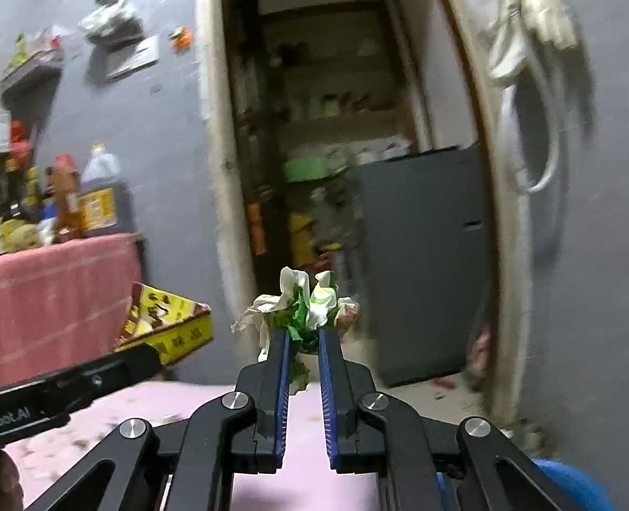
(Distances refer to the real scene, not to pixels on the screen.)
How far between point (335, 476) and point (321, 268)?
1448 mm

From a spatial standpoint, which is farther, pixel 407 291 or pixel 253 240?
pixel 407 291

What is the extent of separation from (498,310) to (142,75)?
116.7cm

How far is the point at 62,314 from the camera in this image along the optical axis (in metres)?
0.449

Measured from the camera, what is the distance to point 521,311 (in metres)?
0.739

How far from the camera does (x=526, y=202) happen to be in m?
0.694

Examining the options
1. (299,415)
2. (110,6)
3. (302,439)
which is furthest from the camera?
(110,6)

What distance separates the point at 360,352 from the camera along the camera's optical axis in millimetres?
1543

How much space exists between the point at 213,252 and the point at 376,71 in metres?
1.701

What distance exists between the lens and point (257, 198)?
1.571 m

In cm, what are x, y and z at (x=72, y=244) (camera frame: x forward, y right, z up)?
(50.2, -45.5, 2.0)

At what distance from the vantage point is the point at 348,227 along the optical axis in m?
1.686

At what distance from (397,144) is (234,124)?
133.6 centimetres

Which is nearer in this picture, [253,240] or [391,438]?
[391,438]

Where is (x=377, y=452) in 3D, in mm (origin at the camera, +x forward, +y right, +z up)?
(63, 14, -43)

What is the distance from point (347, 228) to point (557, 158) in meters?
1.196

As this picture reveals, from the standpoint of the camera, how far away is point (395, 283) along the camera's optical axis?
1.118m

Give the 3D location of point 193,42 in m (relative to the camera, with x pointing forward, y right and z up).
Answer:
(0.690, -0.308, 0.556)

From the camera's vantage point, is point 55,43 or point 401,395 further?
point 401,395

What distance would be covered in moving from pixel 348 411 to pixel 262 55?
181.0 centimetres

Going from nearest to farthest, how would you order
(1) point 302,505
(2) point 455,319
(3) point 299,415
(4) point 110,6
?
(1) point 302,505
(3) point 299,415
(4) point 110,6
(2) point 455,319

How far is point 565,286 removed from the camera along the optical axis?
659mm

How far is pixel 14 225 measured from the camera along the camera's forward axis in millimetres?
572
